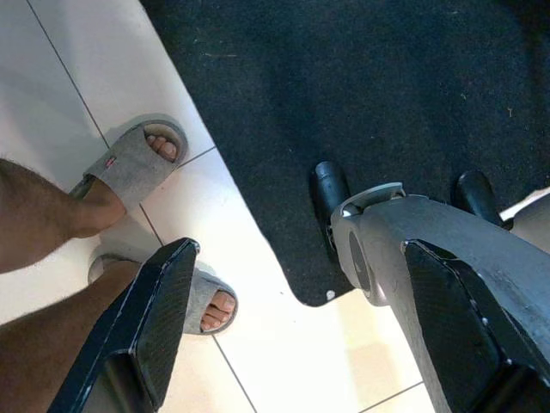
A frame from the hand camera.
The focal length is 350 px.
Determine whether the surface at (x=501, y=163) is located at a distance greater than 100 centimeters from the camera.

No

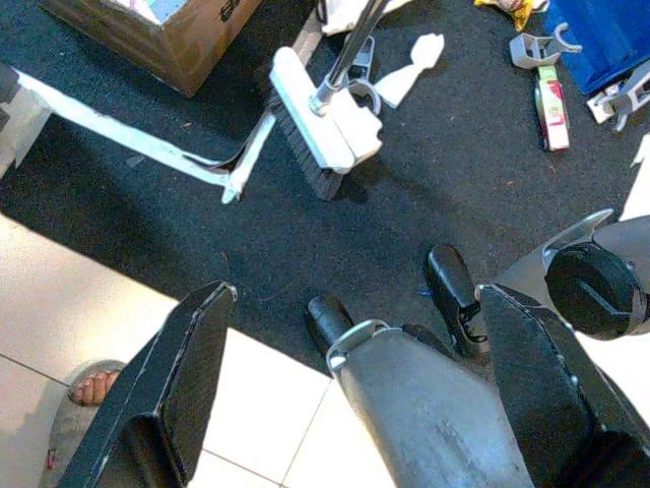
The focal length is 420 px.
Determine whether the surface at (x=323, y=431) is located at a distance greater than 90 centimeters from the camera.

No

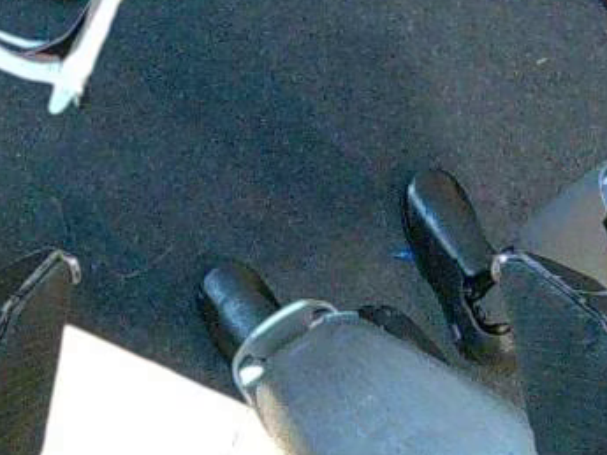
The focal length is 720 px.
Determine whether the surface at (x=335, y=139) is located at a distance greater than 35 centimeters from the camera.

Yes

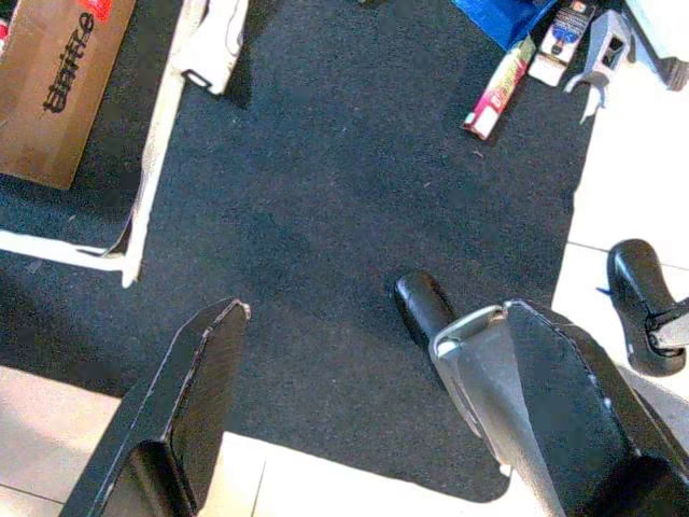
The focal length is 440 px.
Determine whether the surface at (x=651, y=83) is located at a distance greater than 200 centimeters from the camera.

No

